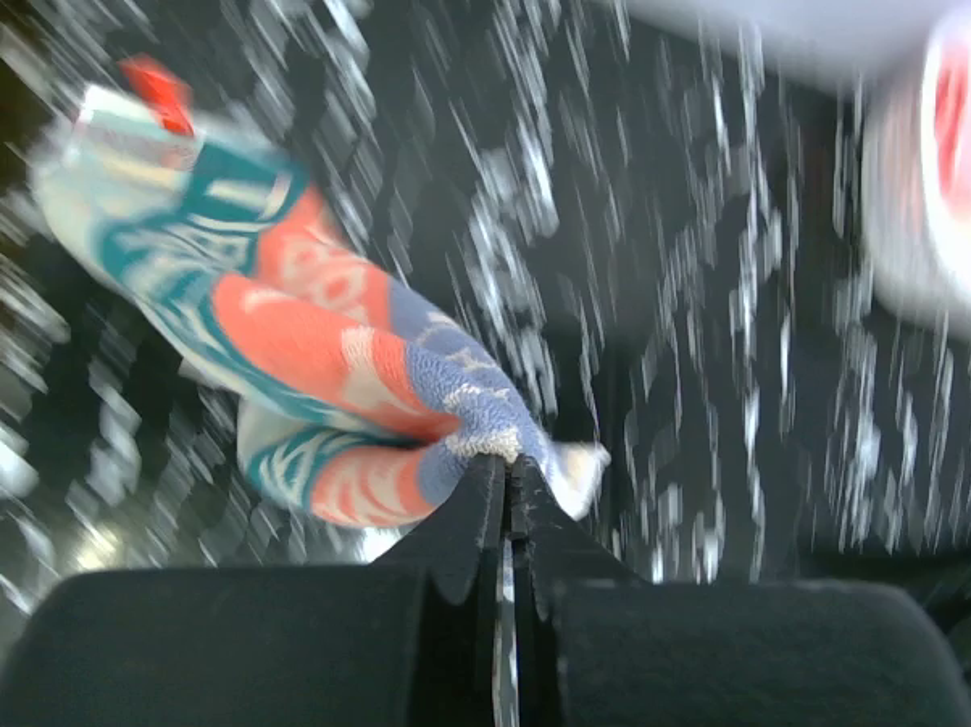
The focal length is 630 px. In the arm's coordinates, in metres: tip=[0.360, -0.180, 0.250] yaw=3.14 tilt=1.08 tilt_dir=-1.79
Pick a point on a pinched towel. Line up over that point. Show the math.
Pinched towel: pixel (371, 402)
Where the gripper would land: (360, 488)
Gap right in the picture ≈ -0.032 m
Gap up in the picture ≈ 0.016 m
Picture right, in the arm's axes = (cos(yaw), sin(yaw)) = (cos(3.14), sin(3.14)) = (-1.000, 0.002)
Picture up, in the arm's axes = (-sin(yaw), cos(yaw)) = (-0.002, -1.000)
Move = gap right * picture right + gap up * picture up = -0.032 * (-1.000, 0.002) + 0.016 * (-0.002, -1.000) = (0.032, -0.016) m
Goal = tip + move = (0.360, -0.180) + (0.032, -0.016) = (0.392, -0.196) m
Distance to move = sqrt(0.032^2 + (-0.016)^2) = 0.036 m
Lined up already (within 0.02 m)? 0.036 >= 0.02, so no
